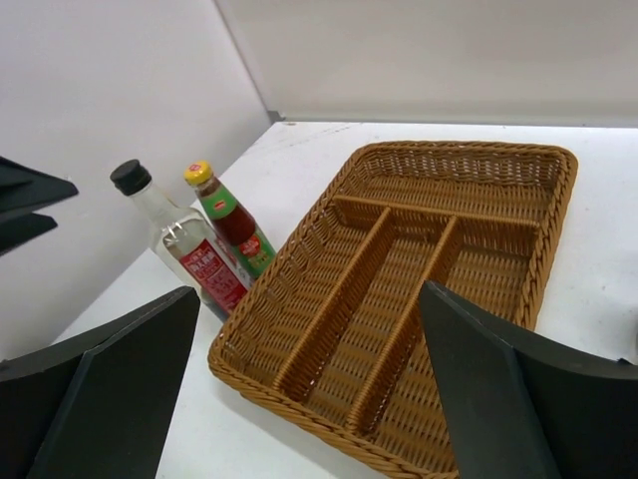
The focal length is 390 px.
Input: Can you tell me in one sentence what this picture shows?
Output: An empty brown woven tray with divided compartments sits beside a pair of bottles, with dark gripper fingers at the edges of the view.
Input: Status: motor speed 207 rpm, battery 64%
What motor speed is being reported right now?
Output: 207 rpm
Input: From the camera's point of view, how much farther is the surface at (183, 81) than the surface at (65, 213), in m? Format: JSON
Output: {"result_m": 0.120}
Input: In this picture, how far from the camera is the wicker tray at (560, 200), in m? Format: JSON
Output: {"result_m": 0.390}
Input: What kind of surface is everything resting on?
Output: A plain white surface
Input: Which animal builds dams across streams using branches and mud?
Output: The beaver
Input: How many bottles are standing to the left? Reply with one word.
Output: Two
